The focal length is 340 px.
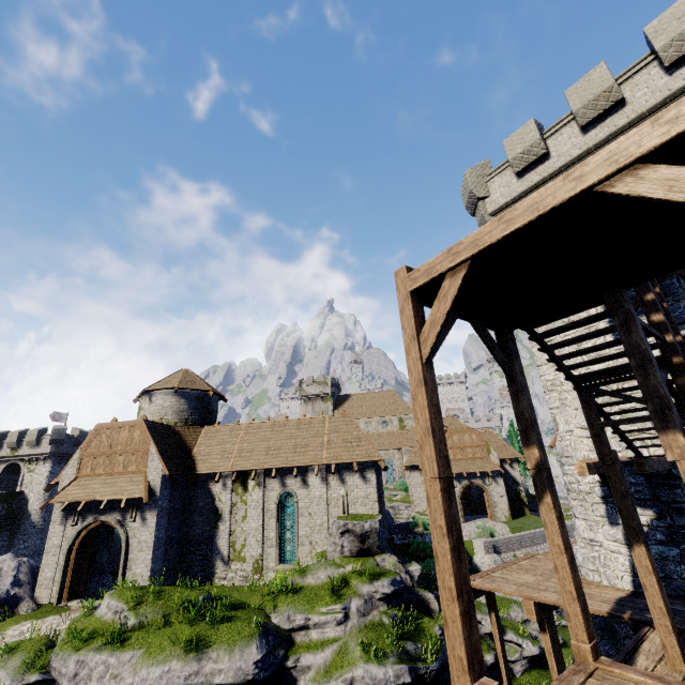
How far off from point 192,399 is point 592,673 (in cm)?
2490

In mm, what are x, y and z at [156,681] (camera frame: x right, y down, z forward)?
(-5710, 10416, 10531)

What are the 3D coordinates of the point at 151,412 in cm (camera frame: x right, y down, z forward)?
(-1356, 498, 2431)

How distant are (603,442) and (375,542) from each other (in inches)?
505

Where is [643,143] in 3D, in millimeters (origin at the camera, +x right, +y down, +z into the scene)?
(2868, -1890, 3260)

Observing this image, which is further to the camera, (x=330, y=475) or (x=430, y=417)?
(x=330, y=475)

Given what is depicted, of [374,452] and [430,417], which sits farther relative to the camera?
[374,452]

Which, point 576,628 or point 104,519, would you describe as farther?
point 104,519

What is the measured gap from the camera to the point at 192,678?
10.7 meters

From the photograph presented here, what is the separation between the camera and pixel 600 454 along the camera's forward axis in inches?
291

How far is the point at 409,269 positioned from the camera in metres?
5.66

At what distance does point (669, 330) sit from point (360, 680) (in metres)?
14.2

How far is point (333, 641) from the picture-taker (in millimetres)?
12672

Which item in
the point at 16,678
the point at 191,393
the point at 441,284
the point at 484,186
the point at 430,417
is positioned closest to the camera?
the point at 430,417

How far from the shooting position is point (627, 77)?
39.8 ft

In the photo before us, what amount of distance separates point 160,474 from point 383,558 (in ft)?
42.3

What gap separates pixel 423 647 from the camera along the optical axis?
13344mm

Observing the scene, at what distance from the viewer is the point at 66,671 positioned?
10.9 meters

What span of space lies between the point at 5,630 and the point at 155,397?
13.0 m

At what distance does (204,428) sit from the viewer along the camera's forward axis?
80.3ft

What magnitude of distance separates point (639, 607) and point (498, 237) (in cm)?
1038

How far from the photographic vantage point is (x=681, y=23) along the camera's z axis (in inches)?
424

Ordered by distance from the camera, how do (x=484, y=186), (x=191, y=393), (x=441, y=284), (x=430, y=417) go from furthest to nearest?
(x=191, y=393)
(x=484, y=186)
(x=441, y=284)
(x=430, y=417)
